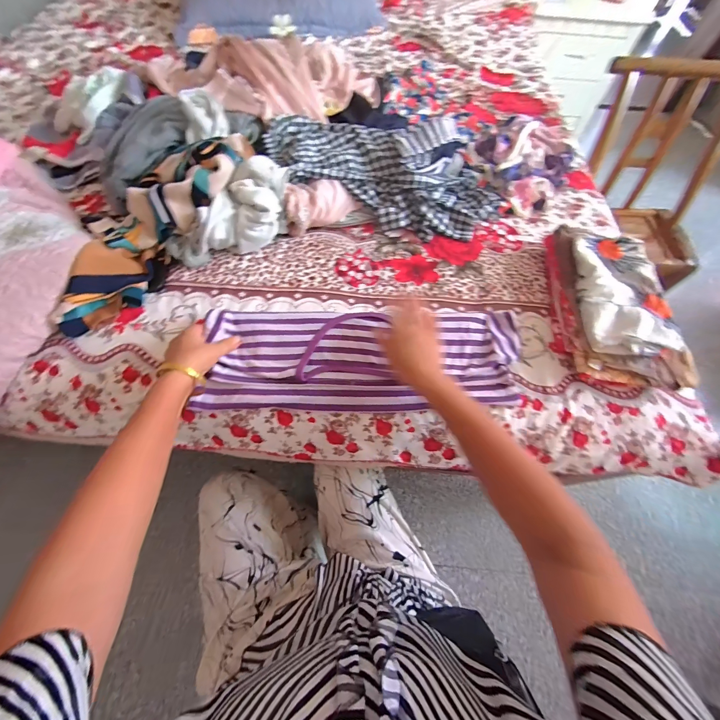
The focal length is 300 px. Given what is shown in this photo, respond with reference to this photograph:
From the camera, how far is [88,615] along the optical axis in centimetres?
23.6

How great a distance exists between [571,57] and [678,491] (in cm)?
167.6

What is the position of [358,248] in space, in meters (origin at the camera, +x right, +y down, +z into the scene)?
(-0.003, -0.219, 0.598)

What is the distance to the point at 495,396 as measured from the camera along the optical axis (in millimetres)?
444

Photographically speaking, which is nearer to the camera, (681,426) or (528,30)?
(681,426)

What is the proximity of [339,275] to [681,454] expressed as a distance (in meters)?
0.60

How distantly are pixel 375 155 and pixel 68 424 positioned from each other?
2.365 ft

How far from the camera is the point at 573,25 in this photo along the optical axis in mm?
1193

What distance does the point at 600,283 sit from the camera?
0.48m

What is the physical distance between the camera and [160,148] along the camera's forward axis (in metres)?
0.58

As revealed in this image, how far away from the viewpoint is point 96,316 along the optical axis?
1.608ft

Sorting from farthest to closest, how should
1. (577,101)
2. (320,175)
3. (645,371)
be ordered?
(577,101)
(320,175)
(645,371)

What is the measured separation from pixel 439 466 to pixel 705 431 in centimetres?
39.9

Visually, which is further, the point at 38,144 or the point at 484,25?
the point at 484,25

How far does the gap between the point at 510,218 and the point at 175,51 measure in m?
1.15

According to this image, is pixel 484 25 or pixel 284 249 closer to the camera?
pixel 284 249

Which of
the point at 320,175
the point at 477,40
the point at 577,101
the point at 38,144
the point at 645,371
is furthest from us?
the point at 577,101

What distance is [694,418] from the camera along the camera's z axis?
463 millimetres

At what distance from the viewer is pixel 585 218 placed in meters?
0.66

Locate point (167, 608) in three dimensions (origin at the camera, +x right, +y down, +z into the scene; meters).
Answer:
(-0.456, 0.589, 0.722)

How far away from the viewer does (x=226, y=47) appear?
0.64 meters

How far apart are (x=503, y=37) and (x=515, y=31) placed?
0.06 metres

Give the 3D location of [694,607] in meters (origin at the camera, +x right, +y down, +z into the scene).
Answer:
(0.822, 0.607, 0.749)
